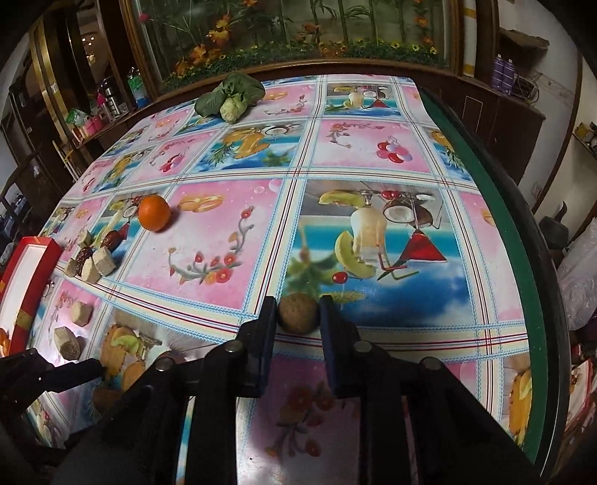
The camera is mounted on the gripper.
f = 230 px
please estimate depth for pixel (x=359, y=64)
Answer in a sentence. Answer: The camera is 32.5 in from pixel (x=359, y=64).
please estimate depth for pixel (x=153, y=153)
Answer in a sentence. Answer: The camera is 13.1 in from pixel (x=153, y=153).
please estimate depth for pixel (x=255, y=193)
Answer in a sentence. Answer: The camera is 8.0 in from pixel (x=255, y=193).
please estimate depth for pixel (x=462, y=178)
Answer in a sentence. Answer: The camera is 7.3 in from pixel (x=462, y=178).
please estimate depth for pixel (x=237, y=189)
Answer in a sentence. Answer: The camera is 8.3 in from pixel (x=237, y=189).
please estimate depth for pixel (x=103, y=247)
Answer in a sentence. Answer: The camera is 6.3 in from pixel (x=103, y=247).
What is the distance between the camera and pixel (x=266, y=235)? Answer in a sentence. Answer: Its depth is about 6.7 in.
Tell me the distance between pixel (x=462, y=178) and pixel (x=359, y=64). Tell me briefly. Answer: 41.0 in
